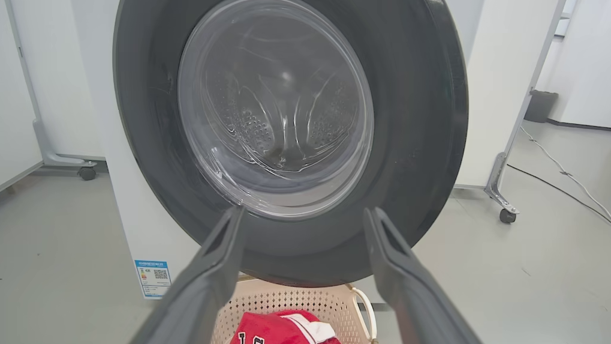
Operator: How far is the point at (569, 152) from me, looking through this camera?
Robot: 72.8 inches
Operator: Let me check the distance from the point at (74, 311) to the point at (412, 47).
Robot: 28.1 inches
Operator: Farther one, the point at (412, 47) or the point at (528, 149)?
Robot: the point at (528, 149)
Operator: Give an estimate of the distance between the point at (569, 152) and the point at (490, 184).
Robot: 48.2 inches
